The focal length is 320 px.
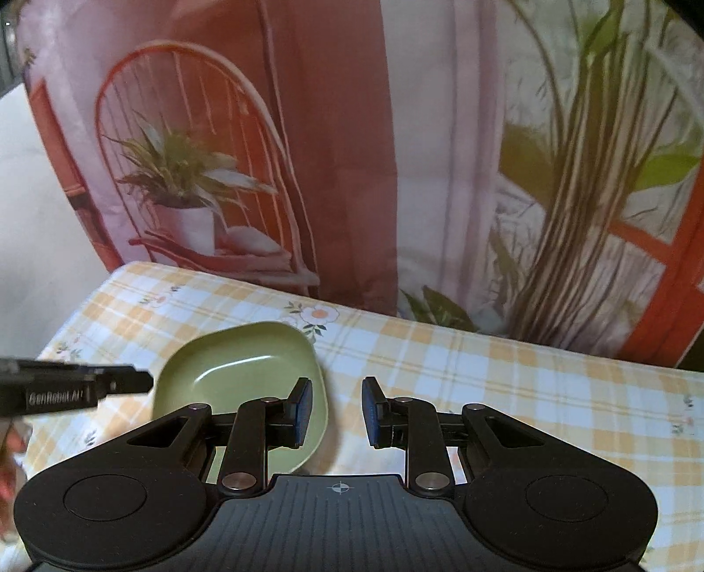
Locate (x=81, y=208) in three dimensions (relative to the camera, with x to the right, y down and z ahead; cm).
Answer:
(-63.0, -24.6, 60.5)

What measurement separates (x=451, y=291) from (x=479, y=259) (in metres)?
0.057

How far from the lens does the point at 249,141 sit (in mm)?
315

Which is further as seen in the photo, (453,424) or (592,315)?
(592,315)

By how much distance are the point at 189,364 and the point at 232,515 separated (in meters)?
0.260

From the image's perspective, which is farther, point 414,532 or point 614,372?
point 614,372

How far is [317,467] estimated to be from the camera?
221mm

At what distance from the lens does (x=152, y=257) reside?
599 mm

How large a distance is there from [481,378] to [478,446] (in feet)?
0.686

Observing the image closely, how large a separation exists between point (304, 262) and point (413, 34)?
307 millimetres

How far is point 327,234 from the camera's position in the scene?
37.5 centimetres

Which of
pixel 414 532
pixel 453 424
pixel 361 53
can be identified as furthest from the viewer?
pixel 361 53

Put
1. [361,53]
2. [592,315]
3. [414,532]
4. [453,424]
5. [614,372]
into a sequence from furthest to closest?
[592,315] > [614,372] > [361,53] > [453,424] > [414,532]

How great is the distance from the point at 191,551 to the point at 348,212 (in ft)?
1.095

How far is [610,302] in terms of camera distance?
0.246 m

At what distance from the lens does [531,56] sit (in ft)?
0.499

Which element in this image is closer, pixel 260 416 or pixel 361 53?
pixel 260 416

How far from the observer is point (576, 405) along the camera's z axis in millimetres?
218

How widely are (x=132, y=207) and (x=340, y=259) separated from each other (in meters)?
0.419

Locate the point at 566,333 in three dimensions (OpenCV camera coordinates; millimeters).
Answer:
(258, 29, 304)

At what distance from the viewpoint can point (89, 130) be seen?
0.396m

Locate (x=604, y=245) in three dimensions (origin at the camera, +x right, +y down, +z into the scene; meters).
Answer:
(0.241, -0.056, 0.219)

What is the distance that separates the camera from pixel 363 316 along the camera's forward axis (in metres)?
0.339
